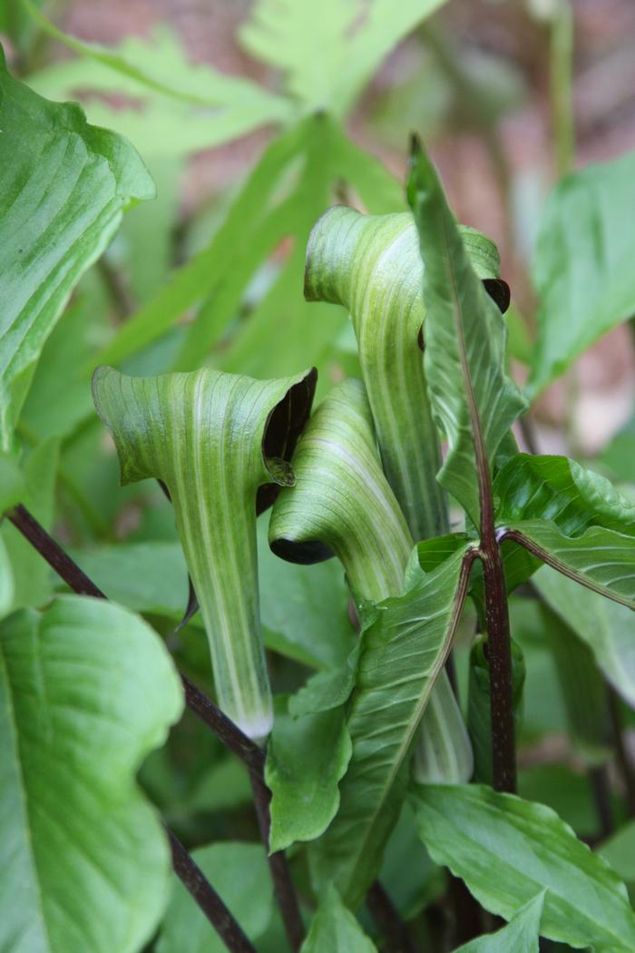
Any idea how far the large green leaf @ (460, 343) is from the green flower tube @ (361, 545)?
7.6 centimeters

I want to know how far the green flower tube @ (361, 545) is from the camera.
41.4 centimeters

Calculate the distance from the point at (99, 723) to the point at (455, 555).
9.9 centimeters

